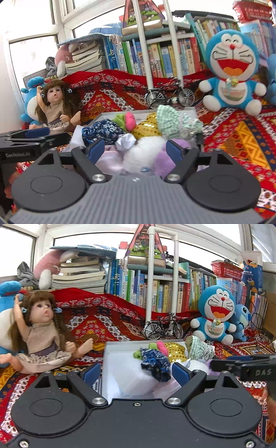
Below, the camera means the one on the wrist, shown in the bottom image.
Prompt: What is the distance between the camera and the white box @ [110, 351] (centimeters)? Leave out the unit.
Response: 37

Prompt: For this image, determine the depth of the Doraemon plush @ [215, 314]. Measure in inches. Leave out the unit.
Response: 17

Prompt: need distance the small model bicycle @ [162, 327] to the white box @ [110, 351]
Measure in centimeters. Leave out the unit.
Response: 22

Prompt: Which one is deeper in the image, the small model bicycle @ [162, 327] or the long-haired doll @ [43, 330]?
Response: small model bicycle

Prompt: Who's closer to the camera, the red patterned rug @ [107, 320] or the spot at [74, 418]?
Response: spot at [74, 418]

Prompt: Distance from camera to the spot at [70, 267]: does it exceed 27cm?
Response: yes

